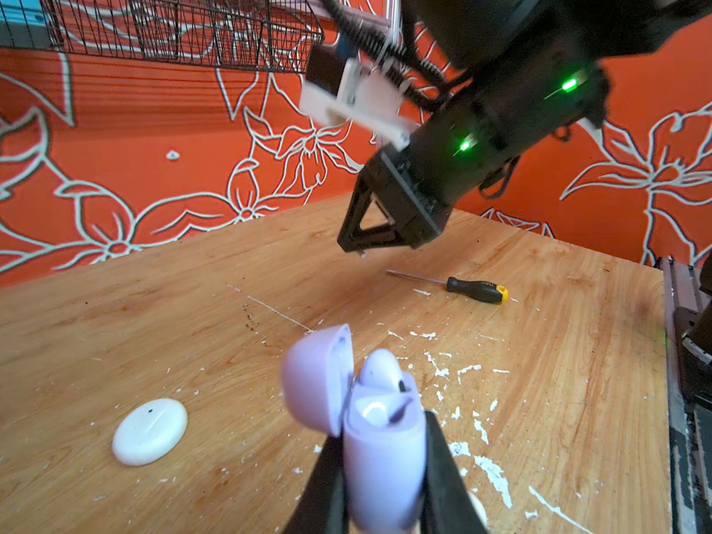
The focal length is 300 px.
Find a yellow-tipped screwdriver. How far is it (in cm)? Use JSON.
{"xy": [482, 291], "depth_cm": 43.9}
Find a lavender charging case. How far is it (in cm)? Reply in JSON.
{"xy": [369, 408], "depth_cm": 7.4}
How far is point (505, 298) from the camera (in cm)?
43.9
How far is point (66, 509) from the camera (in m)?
0.21
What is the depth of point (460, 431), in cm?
27.5
